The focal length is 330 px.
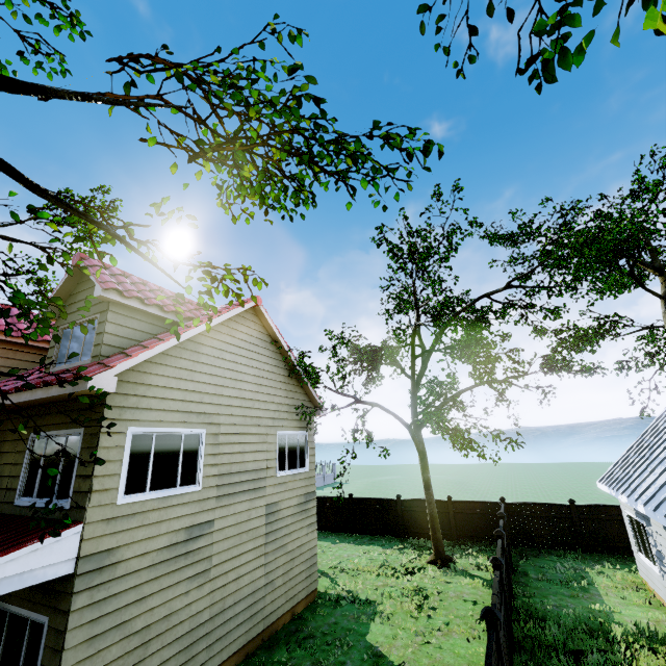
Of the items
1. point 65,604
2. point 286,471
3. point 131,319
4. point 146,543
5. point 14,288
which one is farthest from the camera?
point 286,471

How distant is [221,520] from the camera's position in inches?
326

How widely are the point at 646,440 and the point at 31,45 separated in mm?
19897

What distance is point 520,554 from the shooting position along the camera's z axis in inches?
575

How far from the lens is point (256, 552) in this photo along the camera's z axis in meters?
9.17

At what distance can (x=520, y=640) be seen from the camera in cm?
845

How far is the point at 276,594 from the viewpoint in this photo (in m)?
9.55

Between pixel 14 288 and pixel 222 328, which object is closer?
pixel 14 288

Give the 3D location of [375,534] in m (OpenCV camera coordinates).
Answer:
(2.33, 11.15, 18.44)

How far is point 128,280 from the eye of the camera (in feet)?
27.7

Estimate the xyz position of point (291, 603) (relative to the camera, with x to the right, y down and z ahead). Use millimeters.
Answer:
(-1246, 8185, 10094)

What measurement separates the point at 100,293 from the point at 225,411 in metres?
4.11

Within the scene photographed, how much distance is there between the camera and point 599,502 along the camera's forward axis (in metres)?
26.2

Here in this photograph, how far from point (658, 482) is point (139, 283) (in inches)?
565

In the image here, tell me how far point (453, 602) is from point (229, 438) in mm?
8881

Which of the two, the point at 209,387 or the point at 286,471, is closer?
the point at 209,387

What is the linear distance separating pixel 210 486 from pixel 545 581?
40.1ft

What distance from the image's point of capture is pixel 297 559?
1069cm

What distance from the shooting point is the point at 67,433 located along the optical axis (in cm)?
666

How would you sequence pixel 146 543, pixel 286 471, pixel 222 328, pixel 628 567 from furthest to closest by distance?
1. pixel 628 567
2. pixel 286 471
3. pixel 222 328
4. pixel 146 543

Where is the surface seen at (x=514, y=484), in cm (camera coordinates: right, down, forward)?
(2067, 1724, 3791)

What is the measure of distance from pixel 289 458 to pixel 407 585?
6.30 metres

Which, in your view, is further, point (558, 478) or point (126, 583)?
point (558, 478)
